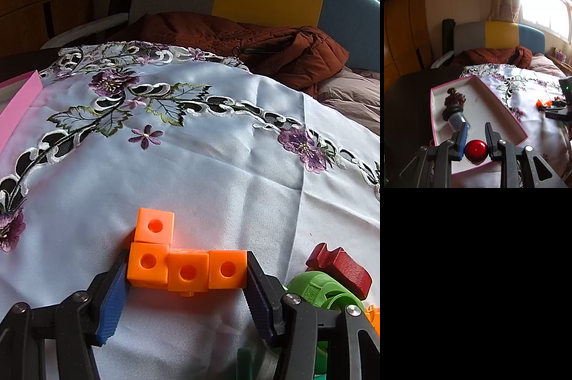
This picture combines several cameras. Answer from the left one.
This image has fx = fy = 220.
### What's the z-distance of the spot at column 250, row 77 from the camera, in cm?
Maybe 27.5 centimeters.

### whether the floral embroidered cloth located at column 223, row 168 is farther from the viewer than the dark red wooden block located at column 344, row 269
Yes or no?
yes

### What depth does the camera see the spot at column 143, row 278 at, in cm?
Somewhere near 9.6 centimeters.

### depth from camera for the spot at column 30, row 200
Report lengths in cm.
Maybe 13.1 centimeters.

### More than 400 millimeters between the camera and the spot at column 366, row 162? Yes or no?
no

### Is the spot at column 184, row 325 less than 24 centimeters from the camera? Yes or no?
yes

